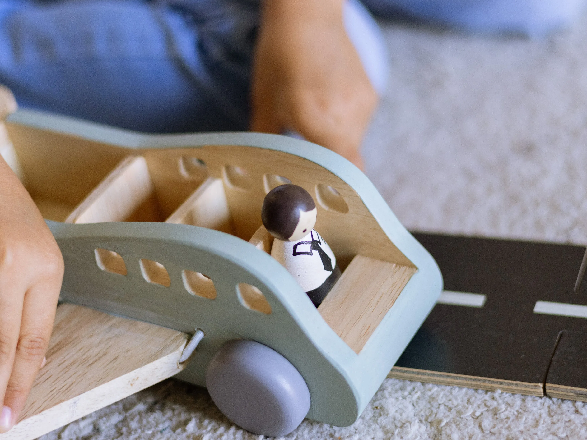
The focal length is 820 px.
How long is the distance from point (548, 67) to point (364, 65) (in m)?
0.22

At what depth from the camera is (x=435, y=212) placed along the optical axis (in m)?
0.73

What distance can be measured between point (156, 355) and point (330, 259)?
0.12m

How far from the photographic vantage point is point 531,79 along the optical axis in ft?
2.91

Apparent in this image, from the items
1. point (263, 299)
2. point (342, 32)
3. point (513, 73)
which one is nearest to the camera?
point (263, 299)

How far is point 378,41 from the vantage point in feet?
2.96

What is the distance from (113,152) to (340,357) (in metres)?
0.24

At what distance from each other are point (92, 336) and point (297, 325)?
0.48 ft

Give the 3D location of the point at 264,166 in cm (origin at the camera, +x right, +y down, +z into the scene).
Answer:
(-2, -3, 52)

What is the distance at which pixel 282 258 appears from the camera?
0.49m

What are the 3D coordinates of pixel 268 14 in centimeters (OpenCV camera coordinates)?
(-2, -19, 74)

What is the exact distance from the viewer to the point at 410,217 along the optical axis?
73 cm

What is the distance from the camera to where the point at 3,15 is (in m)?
0.83

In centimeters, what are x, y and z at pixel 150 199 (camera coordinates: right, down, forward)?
(-10, -2, 59)

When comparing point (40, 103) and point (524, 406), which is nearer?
point (524, 406)

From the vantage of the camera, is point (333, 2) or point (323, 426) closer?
point (323, 426)

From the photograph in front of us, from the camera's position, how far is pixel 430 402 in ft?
1.77

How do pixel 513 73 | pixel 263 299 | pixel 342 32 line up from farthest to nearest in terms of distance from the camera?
pixel 513 73
pixel 342 32
pixel 263 299

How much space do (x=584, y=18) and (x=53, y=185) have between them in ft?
2.16

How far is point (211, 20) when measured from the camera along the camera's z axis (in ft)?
2.71

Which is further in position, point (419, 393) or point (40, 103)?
point (40, 103)

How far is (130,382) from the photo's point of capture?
490 millimetres

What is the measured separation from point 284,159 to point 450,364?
6.9 inches
